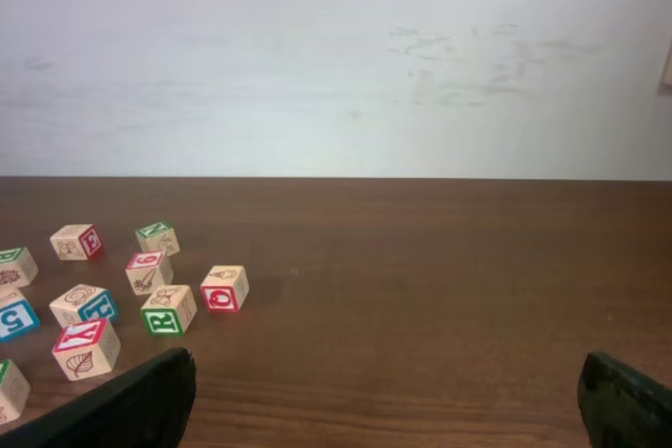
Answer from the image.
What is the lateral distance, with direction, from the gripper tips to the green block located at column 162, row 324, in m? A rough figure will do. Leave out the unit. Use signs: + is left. +0.19
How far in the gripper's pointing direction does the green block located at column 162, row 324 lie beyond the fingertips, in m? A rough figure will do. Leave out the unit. 0.20
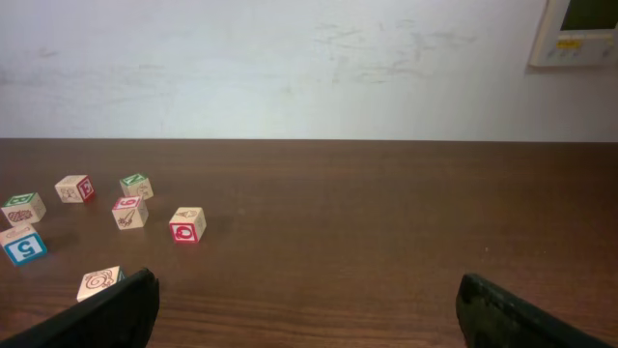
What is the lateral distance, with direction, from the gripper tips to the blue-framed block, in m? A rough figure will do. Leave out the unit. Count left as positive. +0.32
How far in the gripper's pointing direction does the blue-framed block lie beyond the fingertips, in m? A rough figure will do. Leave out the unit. 0.20
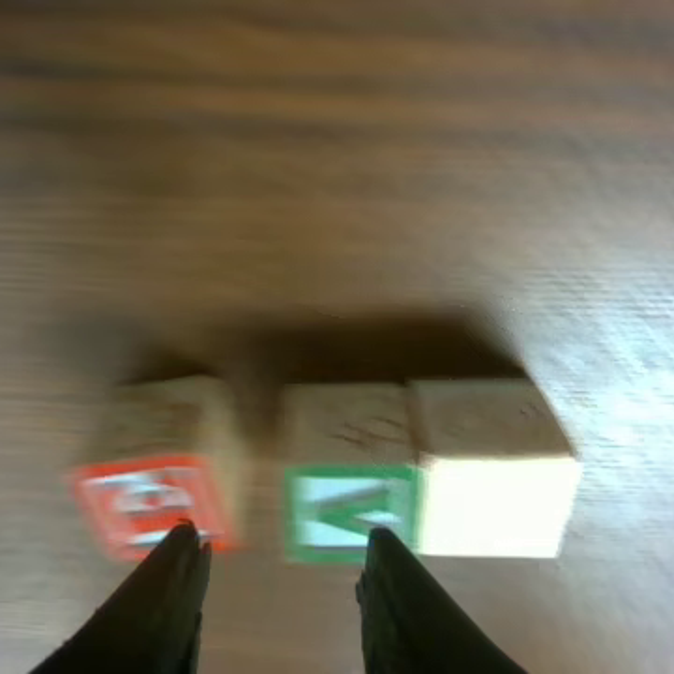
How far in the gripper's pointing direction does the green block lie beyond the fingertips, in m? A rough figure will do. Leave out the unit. 0.03
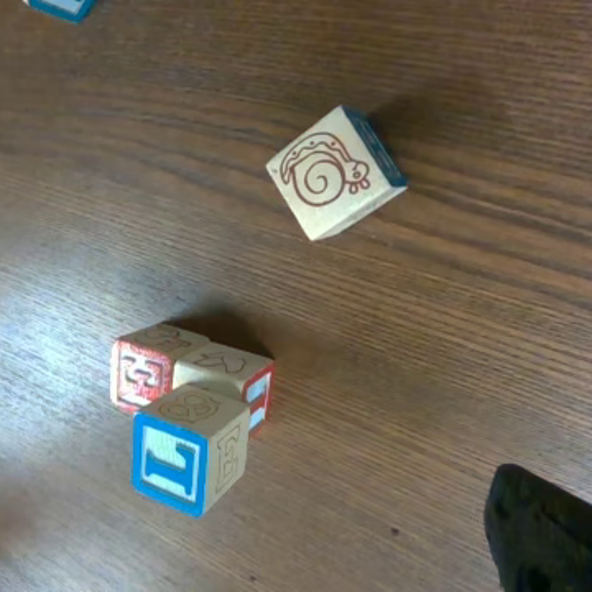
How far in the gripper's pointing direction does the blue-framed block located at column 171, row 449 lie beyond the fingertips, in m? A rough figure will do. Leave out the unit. 0.07
